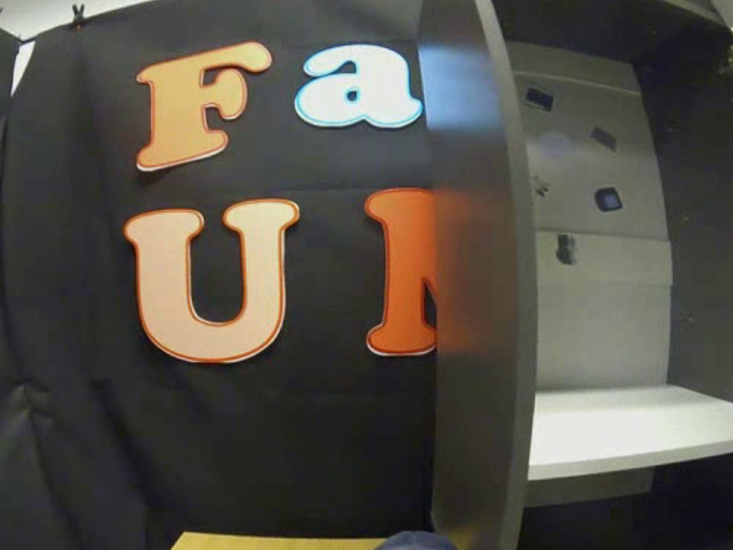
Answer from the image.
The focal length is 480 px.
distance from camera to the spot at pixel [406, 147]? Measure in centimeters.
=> 83.4 centimeters
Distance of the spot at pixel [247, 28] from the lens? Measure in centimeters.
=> 86.2 centimeters
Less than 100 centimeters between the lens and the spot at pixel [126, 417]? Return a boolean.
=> true
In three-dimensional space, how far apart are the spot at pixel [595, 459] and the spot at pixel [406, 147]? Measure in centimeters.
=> 67.6 centimeters
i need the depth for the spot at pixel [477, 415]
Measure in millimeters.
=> 431 millimeters
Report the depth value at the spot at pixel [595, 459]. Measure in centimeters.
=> 31.7 centimeters
